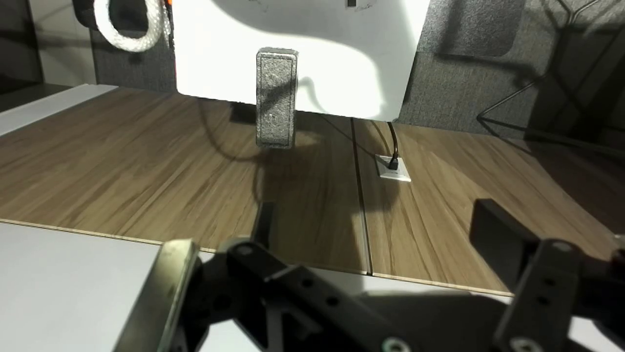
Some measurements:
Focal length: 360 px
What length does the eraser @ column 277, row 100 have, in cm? That's around 12.2 centimetres.
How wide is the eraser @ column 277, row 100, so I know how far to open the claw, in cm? It measures about 4.7 centimetres.
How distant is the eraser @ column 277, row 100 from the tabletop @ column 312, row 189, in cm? ~41.2 centimetres
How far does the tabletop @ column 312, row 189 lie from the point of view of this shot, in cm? The depth is 82.6 centimetres.
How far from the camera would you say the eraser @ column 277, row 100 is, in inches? Roughly 17.1 inches.
